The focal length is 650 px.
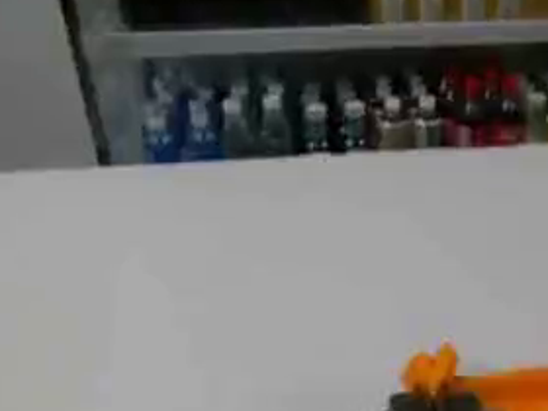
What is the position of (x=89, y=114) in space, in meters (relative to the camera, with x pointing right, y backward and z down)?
(-0.292, -1.132, -0.146)

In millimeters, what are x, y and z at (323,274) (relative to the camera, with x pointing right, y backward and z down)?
(29, -362, 39)

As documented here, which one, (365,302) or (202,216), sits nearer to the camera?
(365,302)

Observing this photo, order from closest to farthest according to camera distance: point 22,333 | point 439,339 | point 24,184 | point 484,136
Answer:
point 439,339 → point 22,333 → point 24,184 → point 484,136

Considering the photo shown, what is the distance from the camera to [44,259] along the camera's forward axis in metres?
0.406

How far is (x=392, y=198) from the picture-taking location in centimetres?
43.4

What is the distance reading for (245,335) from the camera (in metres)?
0.322

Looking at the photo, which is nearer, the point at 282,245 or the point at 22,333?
the point at 22,333

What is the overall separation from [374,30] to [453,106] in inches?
8.93

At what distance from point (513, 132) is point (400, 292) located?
985 millimetres

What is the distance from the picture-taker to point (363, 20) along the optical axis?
1.141m

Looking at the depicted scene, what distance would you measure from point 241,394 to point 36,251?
0.189 meters

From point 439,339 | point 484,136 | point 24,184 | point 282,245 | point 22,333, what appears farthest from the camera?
point 484,136

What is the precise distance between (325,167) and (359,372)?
8.73 inches

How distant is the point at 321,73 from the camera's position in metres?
1.395

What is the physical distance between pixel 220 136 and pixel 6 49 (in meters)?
0.816

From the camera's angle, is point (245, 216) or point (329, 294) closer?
point (329, 294)

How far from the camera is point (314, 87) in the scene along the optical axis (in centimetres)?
132.6

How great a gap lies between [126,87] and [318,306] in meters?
0.974

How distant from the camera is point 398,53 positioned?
1363 mm

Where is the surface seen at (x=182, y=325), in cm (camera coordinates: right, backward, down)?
(-4.4, -33.6, 6.1)

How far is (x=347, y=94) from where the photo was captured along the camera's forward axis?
128.5cm

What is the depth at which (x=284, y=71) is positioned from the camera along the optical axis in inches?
54.61
